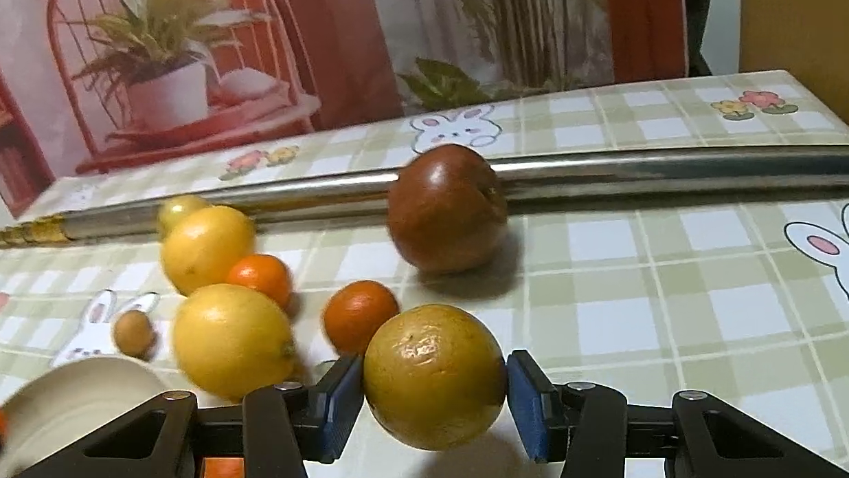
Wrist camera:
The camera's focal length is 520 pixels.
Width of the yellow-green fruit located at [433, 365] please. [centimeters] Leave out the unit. 3.9
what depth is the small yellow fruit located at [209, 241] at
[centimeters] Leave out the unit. 27.1
